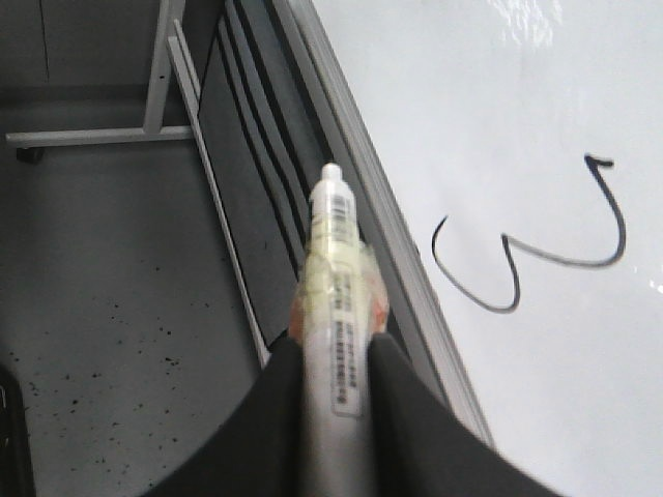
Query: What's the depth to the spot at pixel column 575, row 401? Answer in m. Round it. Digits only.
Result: 0.29
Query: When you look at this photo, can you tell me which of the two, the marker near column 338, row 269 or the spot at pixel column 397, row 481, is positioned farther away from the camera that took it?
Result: marker near column 338, row 269
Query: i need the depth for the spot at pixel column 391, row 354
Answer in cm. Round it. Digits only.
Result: 10
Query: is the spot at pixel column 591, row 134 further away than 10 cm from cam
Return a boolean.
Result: True
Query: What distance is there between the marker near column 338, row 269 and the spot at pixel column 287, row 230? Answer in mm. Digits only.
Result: 445
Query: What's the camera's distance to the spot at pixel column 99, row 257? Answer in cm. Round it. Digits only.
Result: 108
